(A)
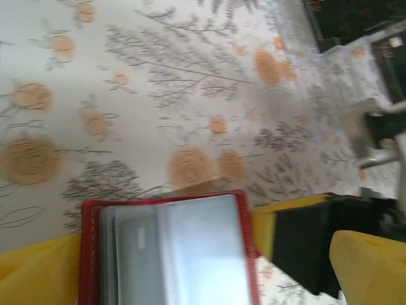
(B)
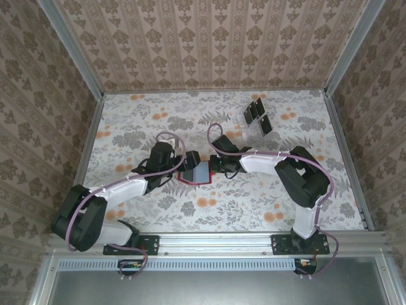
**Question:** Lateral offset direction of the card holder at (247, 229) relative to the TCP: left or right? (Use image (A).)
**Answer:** right

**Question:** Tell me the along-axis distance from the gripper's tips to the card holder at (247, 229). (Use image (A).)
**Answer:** 74 millimetres

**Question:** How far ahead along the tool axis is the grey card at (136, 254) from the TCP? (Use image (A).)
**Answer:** 35 millimetres

